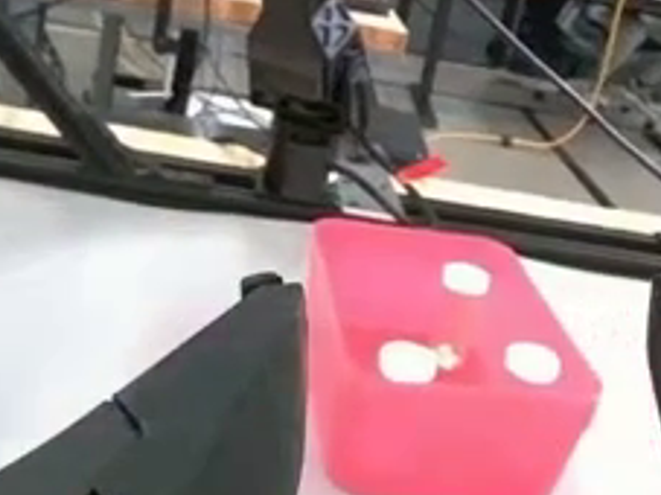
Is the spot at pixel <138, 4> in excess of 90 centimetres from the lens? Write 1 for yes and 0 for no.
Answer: 1
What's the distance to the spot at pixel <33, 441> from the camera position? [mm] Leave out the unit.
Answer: 446
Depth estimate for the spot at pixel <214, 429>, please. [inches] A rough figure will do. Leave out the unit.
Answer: 3
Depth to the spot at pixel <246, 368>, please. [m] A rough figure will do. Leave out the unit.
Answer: 0.08
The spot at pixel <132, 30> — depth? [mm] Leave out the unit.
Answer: 1706
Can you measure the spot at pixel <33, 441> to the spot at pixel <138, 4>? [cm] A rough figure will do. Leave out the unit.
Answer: 134
